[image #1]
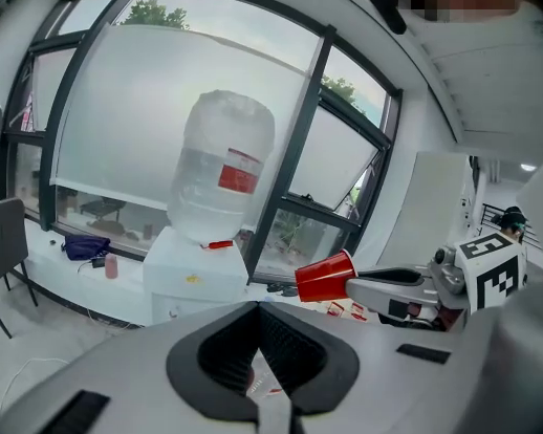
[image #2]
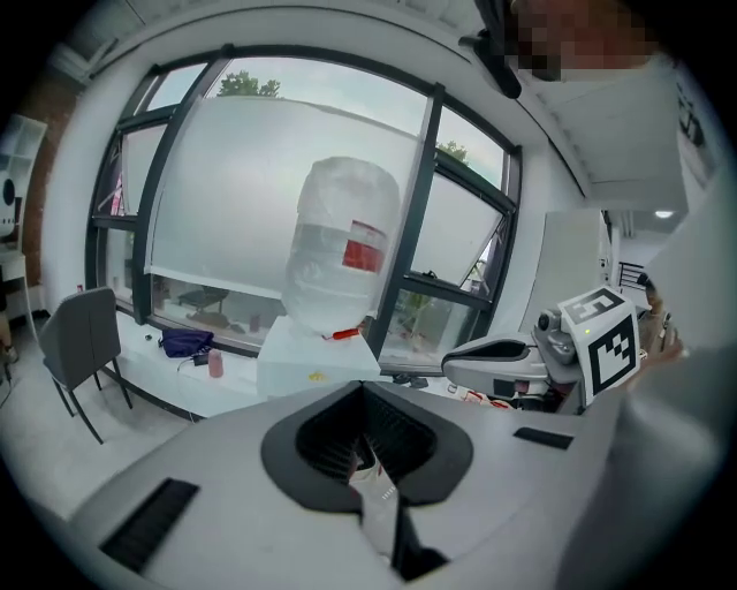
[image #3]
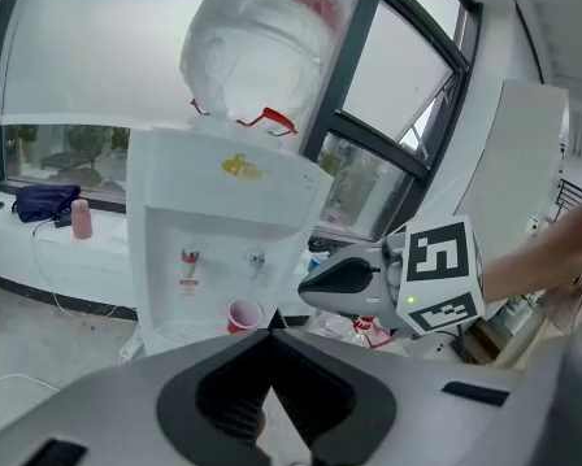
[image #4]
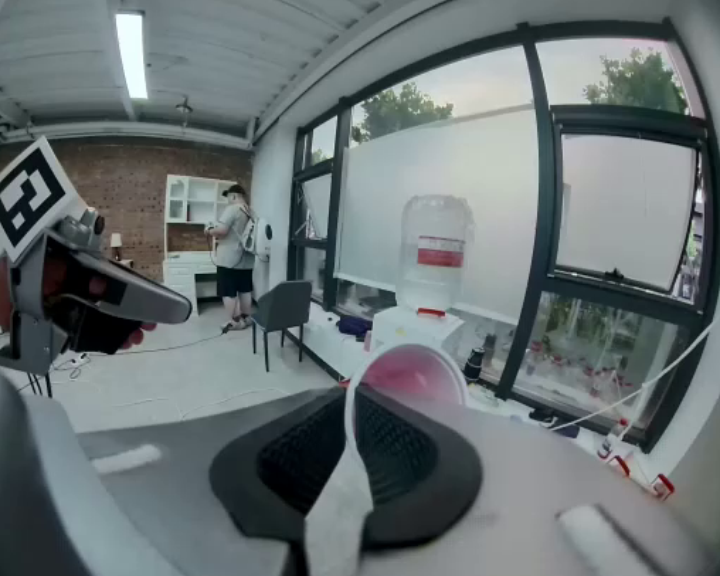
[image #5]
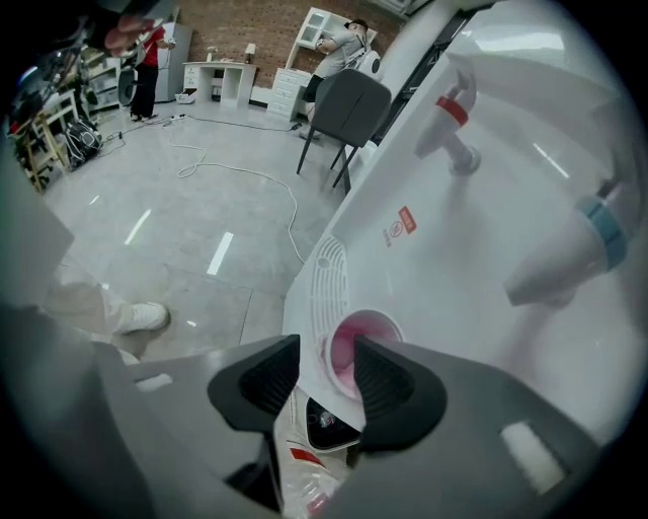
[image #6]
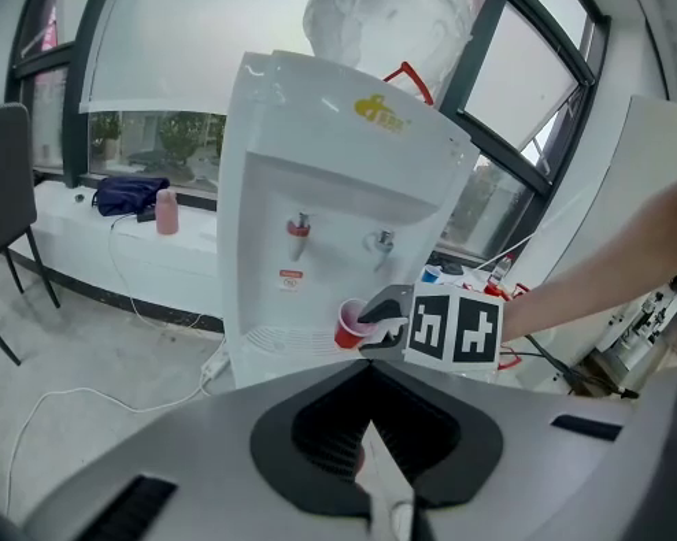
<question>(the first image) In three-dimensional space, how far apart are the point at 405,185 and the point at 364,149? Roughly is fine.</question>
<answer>0.47 m</answer>
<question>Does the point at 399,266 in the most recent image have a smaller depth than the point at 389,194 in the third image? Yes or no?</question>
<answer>yes</answer>
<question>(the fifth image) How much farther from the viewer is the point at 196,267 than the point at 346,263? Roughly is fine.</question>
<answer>0.32 m</answer>
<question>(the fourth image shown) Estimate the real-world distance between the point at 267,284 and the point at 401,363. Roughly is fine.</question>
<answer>2.85 m</answer>
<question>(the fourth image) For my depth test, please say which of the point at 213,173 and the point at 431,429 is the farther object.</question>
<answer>the point at 213,173</answer>
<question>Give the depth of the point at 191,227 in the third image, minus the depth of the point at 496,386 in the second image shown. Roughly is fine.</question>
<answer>0.16 m</answer>
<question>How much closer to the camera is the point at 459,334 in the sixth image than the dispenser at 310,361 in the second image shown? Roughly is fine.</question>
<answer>0.22 m</answer>
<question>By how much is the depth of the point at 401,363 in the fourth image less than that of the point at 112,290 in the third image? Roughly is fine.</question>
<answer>0.47 m</answer>
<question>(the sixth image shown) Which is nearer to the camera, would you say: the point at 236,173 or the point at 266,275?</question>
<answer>the point at 236,173</answer>
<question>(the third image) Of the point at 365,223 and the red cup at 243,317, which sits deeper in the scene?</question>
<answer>the point at 365,223</answer>
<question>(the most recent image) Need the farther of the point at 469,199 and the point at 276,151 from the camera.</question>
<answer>the point at 469,199</answer>
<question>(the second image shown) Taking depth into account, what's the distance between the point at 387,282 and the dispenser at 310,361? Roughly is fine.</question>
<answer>0.71 m</answer>
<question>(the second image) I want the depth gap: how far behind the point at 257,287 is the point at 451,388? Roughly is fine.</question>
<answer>0.16 m</answer>
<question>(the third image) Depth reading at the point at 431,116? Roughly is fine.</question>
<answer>1.13 m</answer>
